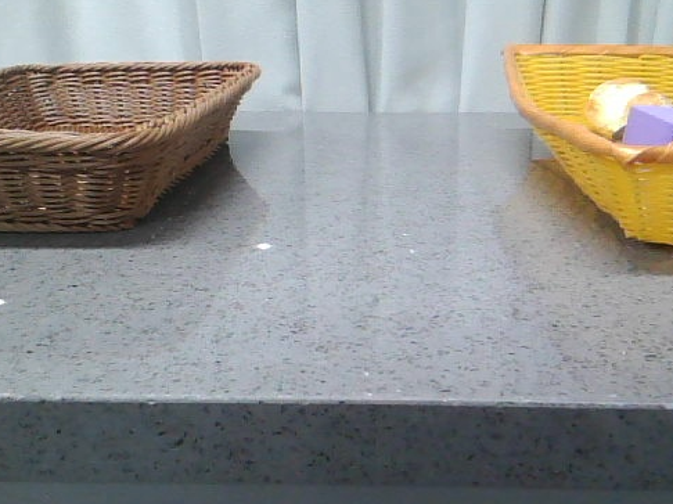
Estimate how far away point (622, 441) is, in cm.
25.5
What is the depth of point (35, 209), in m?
0.400
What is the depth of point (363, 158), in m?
0.863
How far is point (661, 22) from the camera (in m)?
0.792
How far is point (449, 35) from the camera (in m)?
0.819
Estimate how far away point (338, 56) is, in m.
0.804
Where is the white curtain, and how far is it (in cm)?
(317, 42), 79.8 cm
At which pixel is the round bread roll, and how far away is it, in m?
(609, 105), 0.577 m
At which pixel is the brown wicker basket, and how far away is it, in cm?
(64, 147), 35.9 cm
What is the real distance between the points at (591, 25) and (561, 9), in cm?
5.2
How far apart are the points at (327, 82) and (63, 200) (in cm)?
48.7
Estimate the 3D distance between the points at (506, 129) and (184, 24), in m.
0.403
